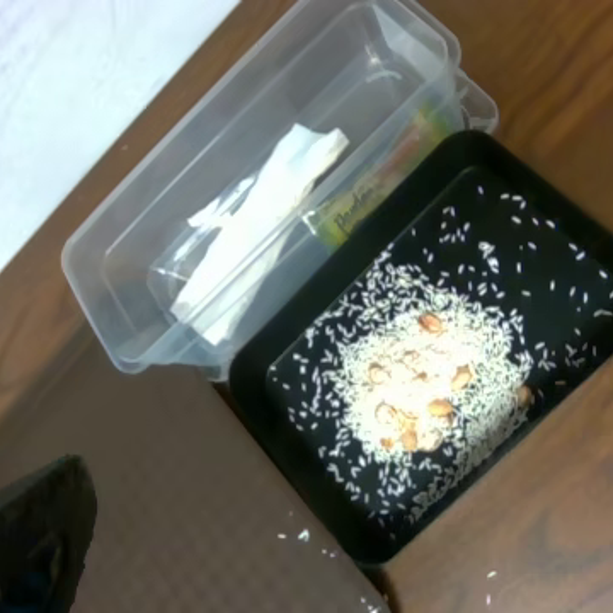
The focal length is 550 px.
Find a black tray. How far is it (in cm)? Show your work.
Position in the image: (578, 263)
Opposite edges: (293, 483), (571, 205)
Apparent size = sqrt((571 - 293)**2 + (483 - 205)**2) = 393 px
Real size ~ 28.7 cm
Depth = focal length * real size / apparent size = 550 * 28.7 / 393 = 40.2 cm
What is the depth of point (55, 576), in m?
0.09
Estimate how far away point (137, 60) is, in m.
0.53
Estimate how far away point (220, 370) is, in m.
0.47
